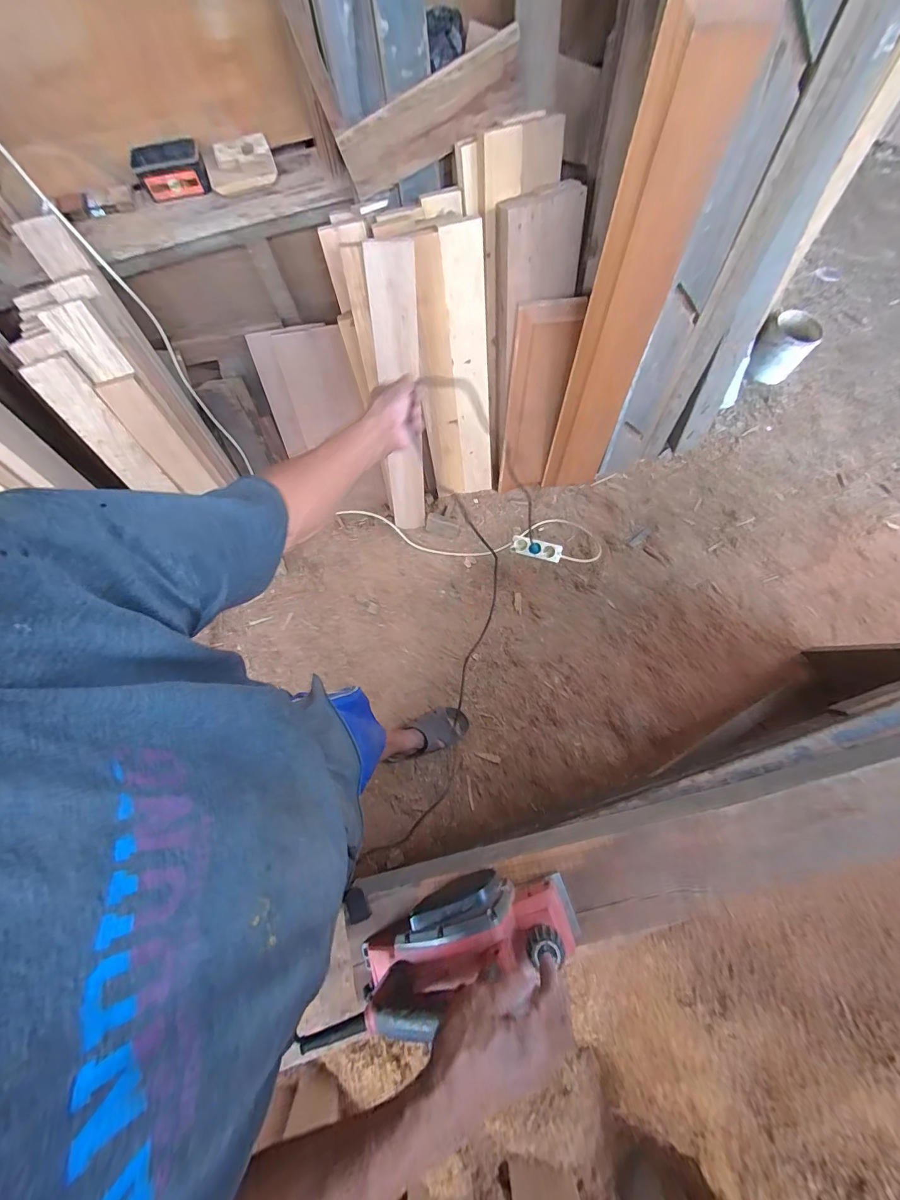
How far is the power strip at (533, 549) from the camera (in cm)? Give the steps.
Edge pixels: (511, 542), (562, 556)
True size ~ 16.9 cm
Size in the image = sqrt((562 - 511)**2 + (556 - 542)**2) = 53 px
Focal length ~ 410 px
Distance = focal length * true size / size in the image = 410 * 16.9 / 53 = 130.7 cm
